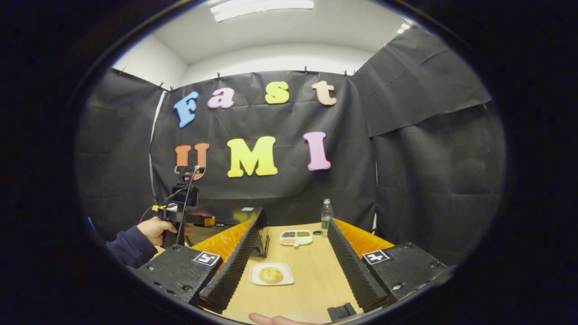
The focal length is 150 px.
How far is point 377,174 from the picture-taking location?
0.947 m

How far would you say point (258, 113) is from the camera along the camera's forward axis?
1.029 meters

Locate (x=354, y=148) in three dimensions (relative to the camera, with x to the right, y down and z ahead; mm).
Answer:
(488, -153, 1002)

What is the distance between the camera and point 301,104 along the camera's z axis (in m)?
1.037

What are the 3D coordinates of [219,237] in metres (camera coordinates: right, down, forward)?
(-0.062, 0.071, 0.101)

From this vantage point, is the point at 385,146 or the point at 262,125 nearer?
the point at 385,146

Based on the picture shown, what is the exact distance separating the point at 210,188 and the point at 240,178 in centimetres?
25.5

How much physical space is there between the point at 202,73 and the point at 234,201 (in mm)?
1492

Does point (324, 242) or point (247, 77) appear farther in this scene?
point (247, 77)

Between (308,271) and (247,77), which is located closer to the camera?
(308,271)

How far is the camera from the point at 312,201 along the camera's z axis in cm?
95.6

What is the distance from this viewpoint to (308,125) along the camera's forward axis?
103.0cm

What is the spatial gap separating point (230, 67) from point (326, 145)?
133.3 cm

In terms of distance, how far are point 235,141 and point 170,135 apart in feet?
2.085

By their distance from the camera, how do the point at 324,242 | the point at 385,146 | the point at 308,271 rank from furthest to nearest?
1. the point at 385,146
2. the point at 324,242
3. the point at 308,271

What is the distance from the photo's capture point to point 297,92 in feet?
3.447

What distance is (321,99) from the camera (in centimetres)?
103.9

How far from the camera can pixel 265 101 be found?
1.037m

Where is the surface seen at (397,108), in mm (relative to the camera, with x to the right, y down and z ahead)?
(691, -420, 657)

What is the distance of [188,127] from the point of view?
931 mm

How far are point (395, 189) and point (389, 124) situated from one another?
0.500 meters

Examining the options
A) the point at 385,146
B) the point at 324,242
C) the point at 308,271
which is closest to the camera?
the point at 308,271

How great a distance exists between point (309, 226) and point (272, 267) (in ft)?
1.294
